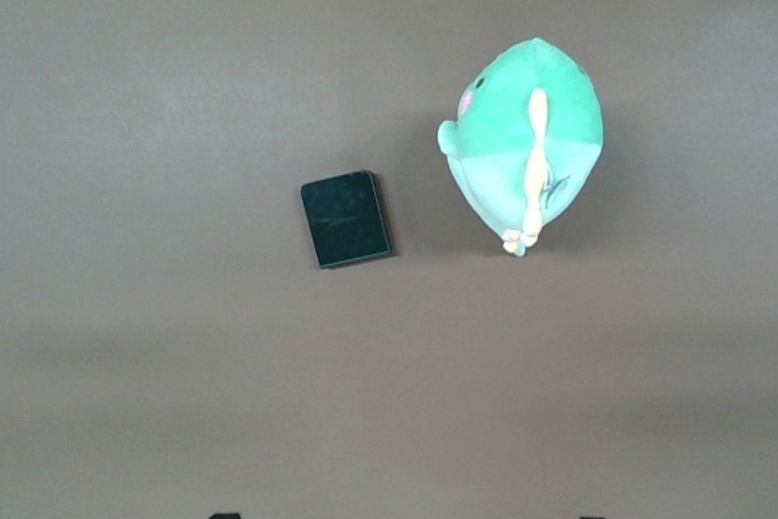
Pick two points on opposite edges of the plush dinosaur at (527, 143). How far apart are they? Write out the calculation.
Physical size ≈ 10.7 cm
Opposite edges: (466, 88), (578, 190)
Size in pixels = √((578 - 466)² + (190 - 88)²) = 151 px
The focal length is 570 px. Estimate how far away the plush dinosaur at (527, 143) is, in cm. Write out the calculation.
Depth = focal length × physical size / size in pixels = 570 × 10.7 / 151 = 40.4 cm
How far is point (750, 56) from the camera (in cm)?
51.9
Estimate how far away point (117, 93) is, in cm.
54.5
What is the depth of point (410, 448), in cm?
61.4
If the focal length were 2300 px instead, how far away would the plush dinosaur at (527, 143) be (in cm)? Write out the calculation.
Depth = focal length × physical size / size in pixels = 2300 × 10.7 / 151 = 163.0 cm
